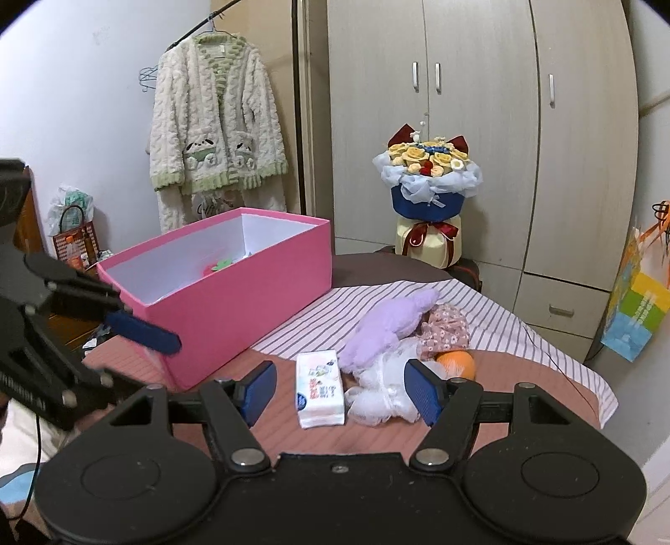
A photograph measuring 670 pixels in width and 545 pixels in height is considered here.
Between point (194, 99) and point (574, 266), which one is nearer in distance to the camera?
point (574, 266)

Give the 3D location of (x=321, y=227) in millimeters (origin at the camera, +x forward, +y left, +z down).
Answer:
(427, 23, -94)

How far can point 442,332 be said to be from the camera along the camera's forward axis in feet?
0.968

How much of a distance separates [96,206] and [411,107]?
1473 mm

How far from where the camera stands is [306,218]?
0.461 meters

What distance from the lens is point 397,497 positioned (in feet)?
0.153

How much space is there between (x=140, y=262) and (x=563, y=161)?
106.0 cm

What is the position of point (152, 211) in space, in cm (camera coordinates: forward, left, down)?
(143.5, 101.0, -45.6)

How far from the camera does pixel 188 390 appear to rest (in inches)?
11.83

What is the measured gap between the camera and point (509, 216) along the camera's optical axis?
85.0 cm

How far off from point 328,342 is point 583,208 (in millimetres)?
886

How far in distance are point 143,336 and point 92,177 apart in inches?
59.98

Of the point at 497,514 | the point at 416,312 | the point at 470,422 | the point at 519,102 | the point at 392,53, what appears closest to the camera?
the point at 497,514

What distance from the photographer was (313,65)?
1.042m

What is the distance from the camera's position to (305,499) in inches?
1.83

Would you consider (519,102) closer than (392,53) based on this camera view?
Yes

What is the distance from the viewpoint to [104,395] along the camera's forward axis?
0.111 meters

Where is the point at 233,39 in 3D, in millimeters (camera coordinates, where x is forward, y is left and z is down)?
(870, 416, -1012)

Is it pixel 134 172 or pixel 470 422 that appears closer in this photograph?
pixel 470 422

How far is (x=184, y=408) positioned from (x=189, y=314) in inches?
8.68

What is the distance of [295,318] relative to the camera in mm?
420

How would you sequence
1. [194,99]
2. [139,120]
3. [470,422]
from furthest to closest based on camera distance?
1. [139,120]
2. [194,99]
3. [470,422]

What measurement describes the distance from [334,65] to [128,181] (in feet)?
3.786
